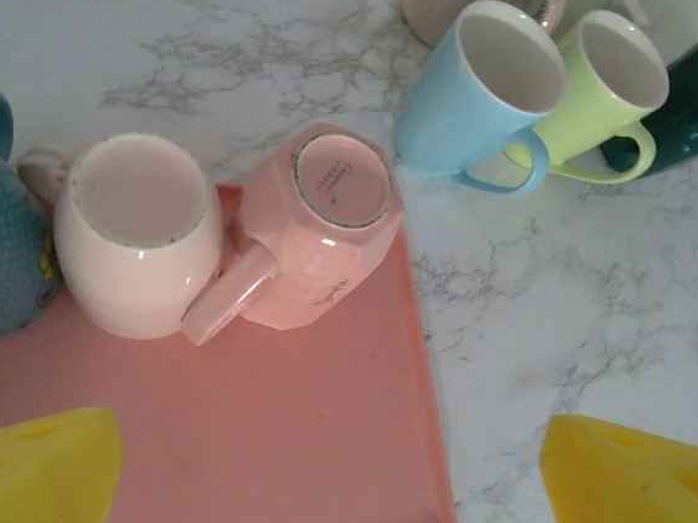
If a horizontal line sweeps up the photo from its bottom edge, which would it touch first, the white mug at (139, 233) or the light blue mug at (477, 99)?
Options: the light blue mug | the white mug
the white mug
If you cropped rows off the bottom of the photo one at a time, which of the light blue mug at (477, 99) or the pink mug at (323, 228) would disappear first?
Options: the pink mug | the light blue mug
the pink mug
Suppose a gust pushed the light blue mug at (477, 99) rightward in the camera's view. Would that bring it nearer to the white mug at (139, 233) side to side?
Options: yes | no
no
If a robot wrongly reported which side of the pink mug at (323, 228) the light blue mug at (477, 99) is on, what did it report, right or left?
Options: right | left
left
